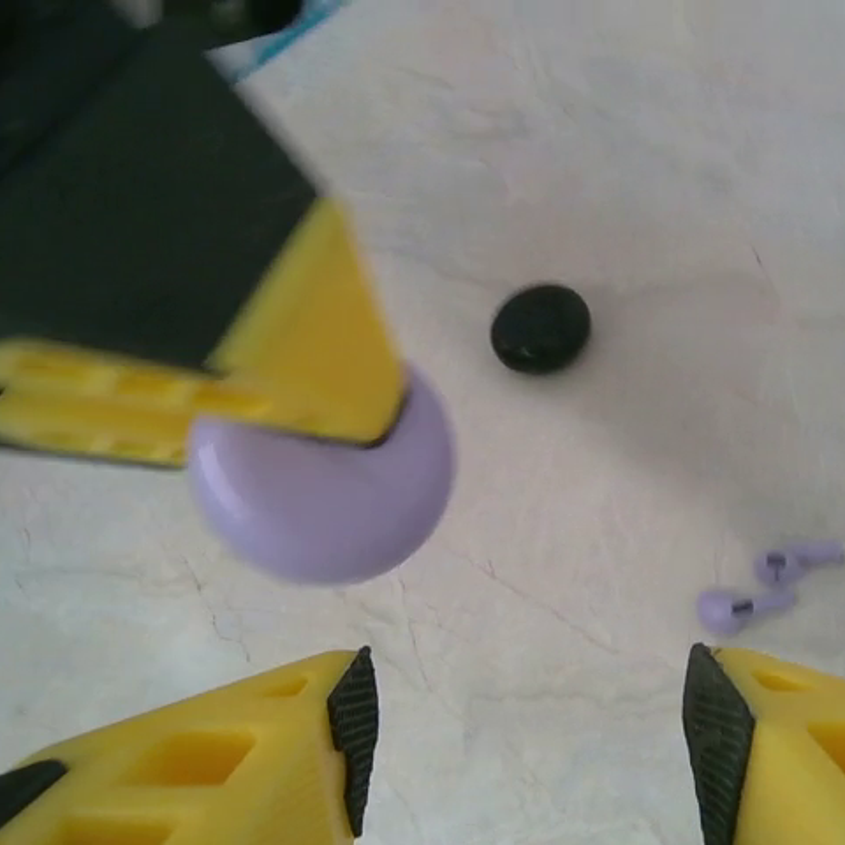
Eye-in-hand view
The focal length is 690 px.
**From which side of the photo should a sideways-moving cover start so that the small lavender earbud near column 727, row 611 stays visible longer than the black round disc, right or left?**
left

**If we want the black round disc and the small lavender earbud near column 727, row 611 less likely to touch, which way should the black round disc be nudged sideways in the picture, right or left?**
left

